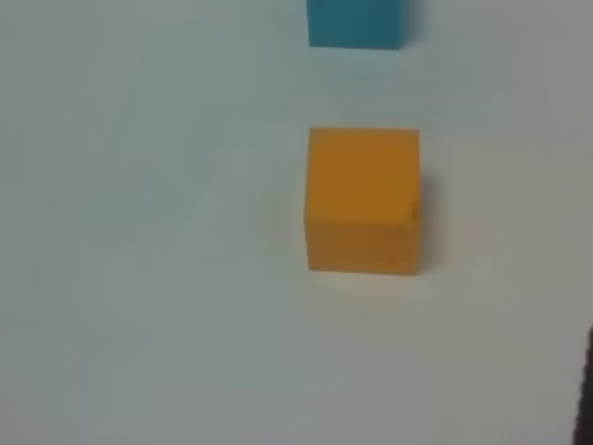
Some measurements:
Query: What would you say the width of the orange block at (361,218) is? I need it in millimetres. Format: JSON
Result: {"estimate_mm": 38}
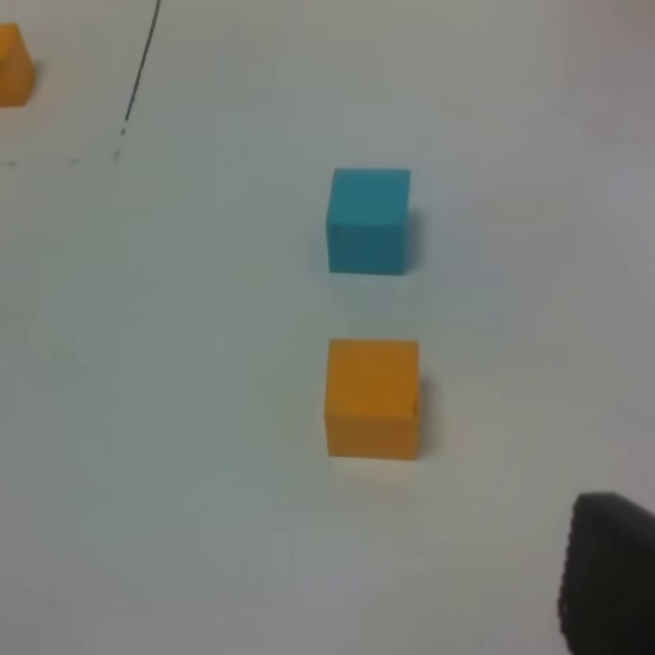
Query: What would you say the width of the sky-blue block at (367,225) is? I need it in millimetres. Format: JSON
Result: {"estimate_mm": 38}
